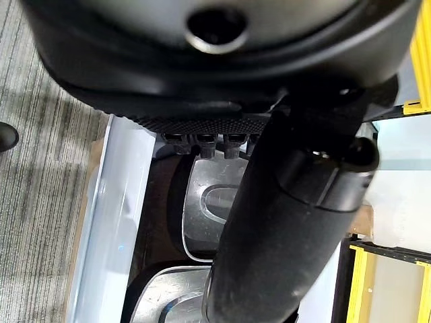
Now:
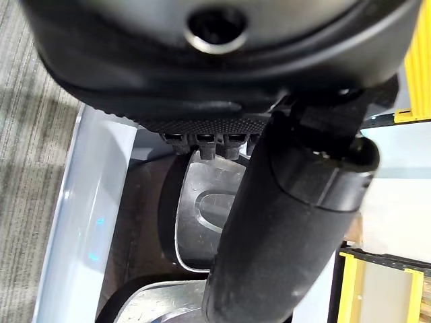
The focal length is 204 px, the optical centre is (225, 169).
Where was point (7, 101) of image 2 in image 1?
[26, 104]
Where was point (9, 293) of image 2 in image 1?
[35, 282]
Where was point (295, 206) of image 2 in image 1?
on the gripper
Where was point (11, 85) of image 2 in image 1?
[29, 89]
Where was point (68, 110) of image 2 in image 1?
[83, 111]
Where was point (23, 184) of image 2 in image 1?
[45, 182]
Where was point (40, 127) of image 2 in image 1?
[57, 128]
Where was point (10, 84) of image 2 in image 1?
[29, 88]
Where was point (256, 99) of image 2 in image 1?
on the gripper
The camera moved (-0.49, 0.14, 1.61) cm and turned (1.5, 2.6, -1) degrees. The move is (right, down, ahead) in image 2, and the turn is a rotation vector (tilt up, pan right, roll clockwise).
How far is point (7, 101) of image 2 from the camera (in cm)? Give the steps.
Same point in image 1: (26, 104)
Lens distortion: small
With the camera's turn undone = (26, 104) rotated by (-1.5, -2.6, 1) degrees = (10, 103)
Shift in x = 10 - 7 = 3 px, too small to triangulate
Depth by eye: about 39.4 cm
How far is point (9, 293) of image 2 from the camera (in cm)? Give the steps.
Same point in image 1: (35, 282)
Lens distortion: too large to triangulate
Depth by eye: about 39.8 cm
